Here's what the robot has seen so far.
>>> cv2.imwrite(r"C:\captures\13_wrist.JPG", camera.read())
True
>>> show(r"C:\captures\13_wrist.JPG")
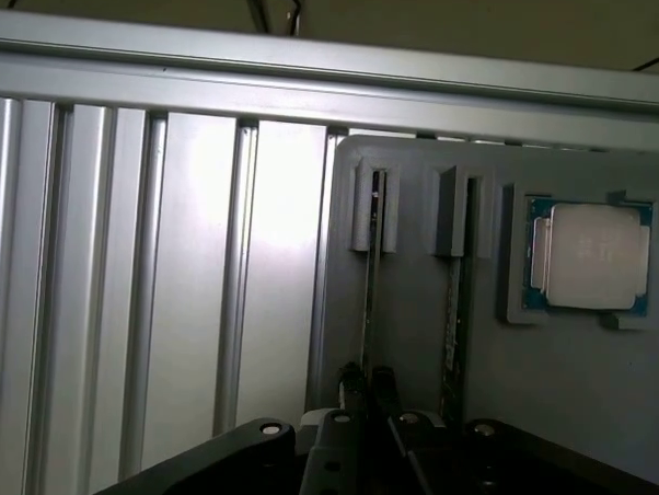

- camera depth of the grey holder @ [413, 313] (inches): 7.1
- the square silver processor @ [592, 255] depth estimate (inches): 6.7
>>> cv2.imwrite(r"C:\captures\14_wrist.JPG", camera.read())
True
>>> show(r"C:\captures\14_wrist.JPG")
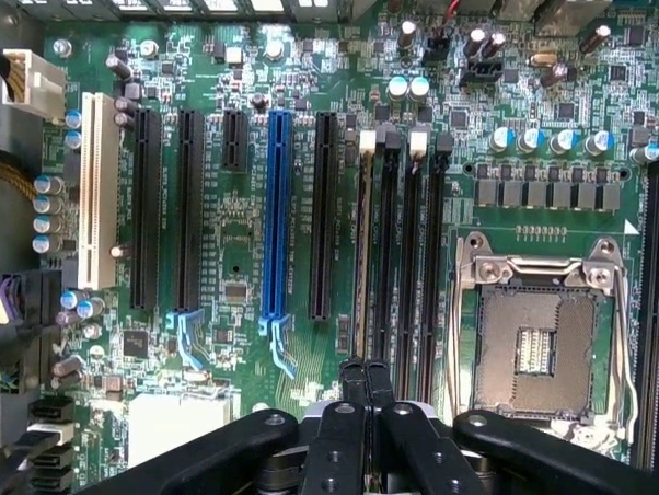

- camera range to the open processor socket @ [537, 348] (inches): 7.4
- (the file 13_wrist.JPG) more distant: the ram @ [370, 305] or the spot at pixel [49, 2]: spot at pixel [49, 2]
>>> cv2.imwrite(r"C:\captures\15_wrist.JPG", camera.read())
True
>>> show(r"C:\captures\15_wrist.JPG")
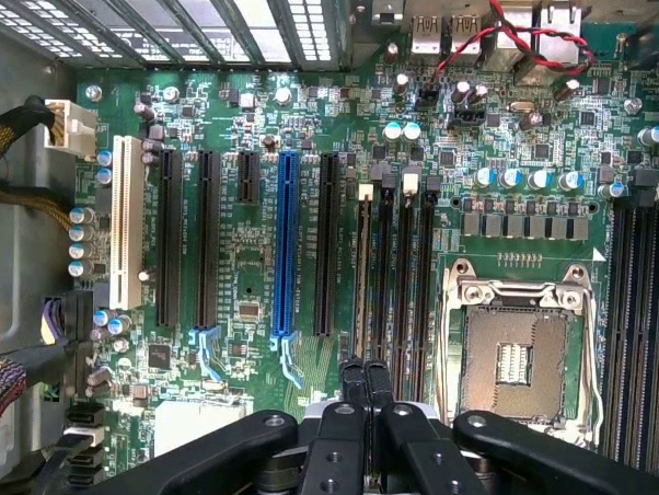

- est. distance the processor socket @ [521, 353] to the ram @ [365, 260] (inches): 3.6
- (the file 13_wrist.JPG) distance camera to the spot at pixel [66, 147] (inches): 7.4
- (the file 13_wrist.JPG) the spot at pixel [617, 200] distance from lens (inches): 7.0
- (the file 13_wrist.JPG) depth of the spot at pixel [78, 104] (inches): 7.3
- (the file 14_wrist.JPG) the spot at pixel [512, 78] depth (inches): 7.4
